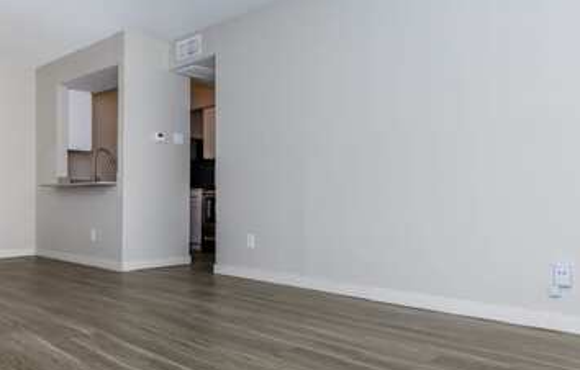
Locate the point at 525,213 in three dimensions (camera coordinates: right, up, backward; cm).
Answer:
(126, -15, -257)

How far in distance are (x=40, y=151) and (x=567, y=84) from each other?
222 inches

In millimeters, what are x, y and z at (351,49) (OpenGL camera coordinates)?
(433, 936, -3425)

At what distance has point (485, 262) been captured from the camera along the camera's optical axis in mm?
2708

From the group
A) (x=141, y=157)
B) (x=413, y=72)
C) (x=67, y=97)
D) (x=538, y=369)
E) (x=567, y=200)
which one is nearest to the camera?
(x=538, y=369)

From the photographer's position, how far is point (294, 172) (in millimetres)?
3792

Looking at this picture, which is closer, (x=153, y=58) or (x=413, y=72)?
(x=413, y=72)

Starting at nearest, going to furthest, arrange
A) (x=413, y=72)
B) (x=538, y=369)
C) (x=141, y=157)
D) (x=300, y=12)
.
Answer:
1. (x=538, y=369)
2. (x=413, y=72)
3. (x=300, y=12)
4. (x=141, y=157)

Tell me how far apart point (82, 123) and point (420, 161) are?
4.37 metres

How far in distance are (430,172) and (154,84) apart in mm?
3042

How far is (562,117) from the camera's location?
8.04 ft

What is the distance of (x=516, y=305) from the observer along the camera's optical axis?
2.58m

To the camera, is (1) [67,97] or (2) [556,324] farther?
(1) [67,97]

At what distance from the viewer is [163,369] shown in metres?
1.92

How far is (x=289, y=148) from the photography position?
384 centimetres

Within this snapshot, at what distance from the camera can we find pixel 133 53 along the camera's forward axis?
475 cm

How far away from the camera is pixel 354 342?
2.27 metres

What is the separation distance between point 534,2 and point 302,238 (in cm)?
216

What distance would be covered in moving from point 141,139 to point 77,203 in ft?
4.00

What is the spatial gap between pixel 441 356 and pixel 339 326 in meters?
0.64

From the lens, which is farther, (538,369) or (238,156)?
(238,156)

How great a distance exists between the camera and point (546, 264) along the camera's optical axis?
8.15 feet

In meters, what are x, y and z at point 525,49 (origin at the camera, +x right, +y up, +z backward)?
(1.26, 0.72, -2.60)
